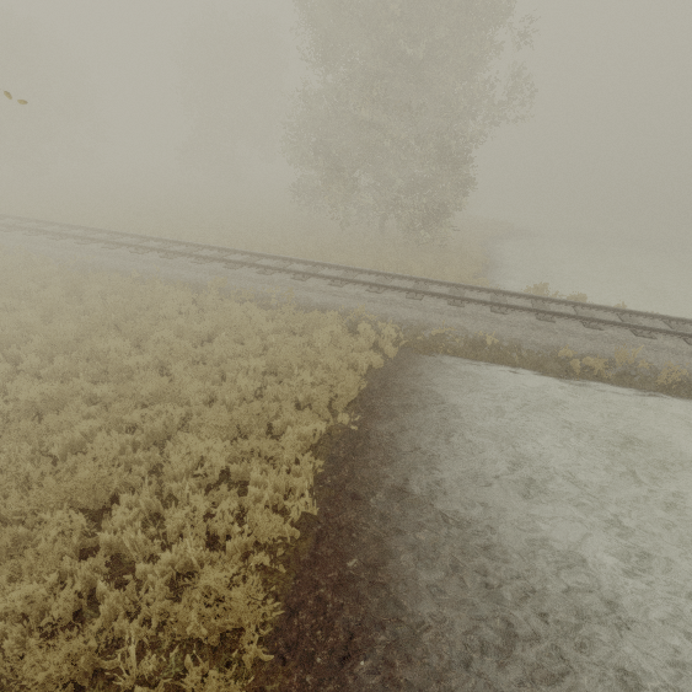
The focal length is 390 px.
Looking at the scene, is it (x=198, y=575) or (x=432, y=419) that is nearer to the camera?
(x=198, y=575)

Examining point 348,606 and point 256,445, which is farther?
point 256,445

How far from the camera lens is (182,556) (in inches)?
191

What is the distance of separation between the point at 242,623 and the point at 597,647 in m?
4.21

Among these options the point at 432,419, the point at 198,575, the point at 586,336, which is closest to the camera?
the point at 198,575

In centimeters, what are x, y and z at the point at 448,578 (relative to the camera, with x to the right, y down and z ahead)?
(137, 312, 512)

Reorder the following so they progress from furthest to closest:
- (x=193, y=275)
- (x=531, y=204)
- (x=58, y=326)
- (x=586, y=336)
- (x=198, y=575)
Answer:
(x=531, y=204) > (x=193, y=275) > (x=586, y=336) > (x=58, y=326) > (x=198, y=575)

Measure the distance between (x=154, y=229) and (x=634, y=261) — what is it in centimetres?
3099

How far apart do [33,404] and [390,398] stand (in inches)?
273

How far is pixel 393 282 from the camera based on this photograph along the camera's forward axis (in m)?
14.9

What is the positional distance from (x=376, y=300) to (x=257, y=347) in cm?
473

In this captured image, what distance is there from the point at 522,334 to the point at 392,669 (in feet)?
31.4

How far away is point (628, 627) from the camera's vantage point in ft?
15.5

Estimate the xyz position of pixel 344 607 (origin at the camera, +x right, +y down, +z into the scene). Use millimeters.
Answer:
(-11, 3189, 4667)

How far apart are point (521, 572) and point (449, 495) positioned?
1.50 meters

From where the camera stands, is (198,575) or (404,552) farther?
(404,552)

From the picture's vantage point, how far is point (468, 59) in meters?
18.2

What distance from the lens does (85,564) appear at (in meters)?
4.61

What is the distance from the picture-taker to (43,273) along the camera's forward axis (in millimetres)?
13630

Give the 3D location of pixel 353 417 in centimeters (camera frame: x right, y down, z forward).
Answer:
(16, 150, 817)

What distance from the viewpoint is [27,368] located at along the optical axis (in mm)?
8495

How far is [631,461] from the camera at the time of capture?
774 centimetres
